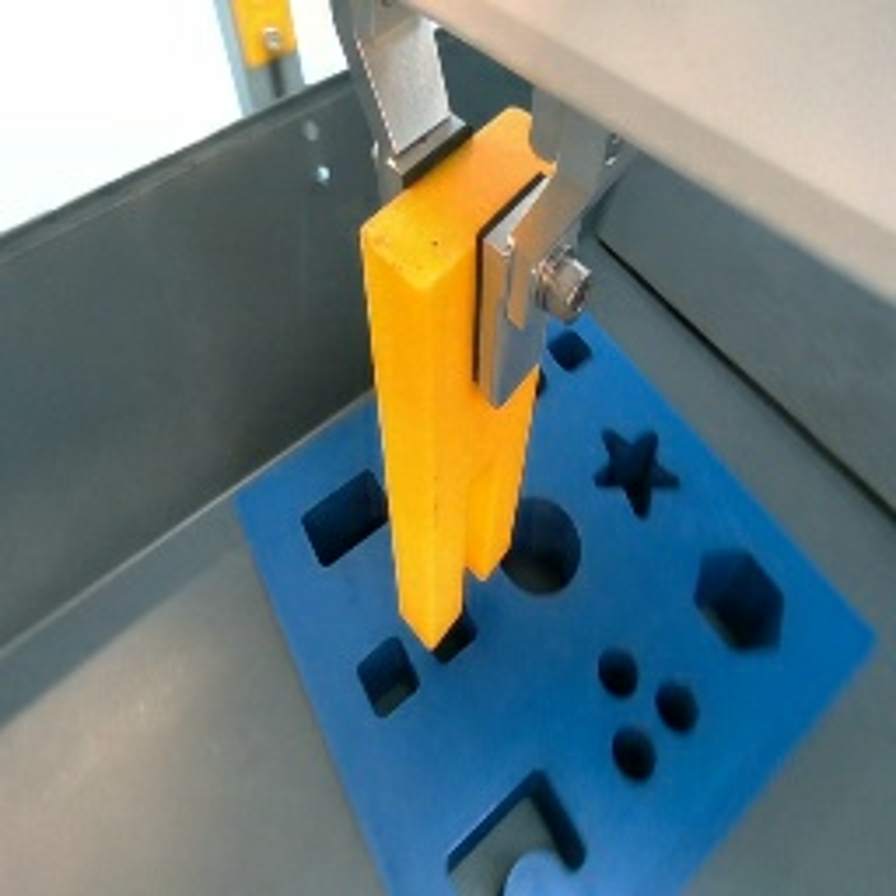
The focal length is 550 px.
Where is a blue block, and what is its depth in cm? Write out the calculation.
Location: (652, 649)
Opposite edges: (323, 724), (788, 539)
Size in the image = sqrt((788 - 323)^2 + (724 - 539)^2) = 500 px
Actual size ≈ 23.5 cm
Depth = focal length * actual size / size in the image = 550 * 23.5 / 500 = 25.9 cm
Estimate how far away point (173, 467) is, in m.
0.33
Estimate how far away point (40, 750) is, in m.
0.28
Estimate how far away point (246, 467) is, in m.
0.35
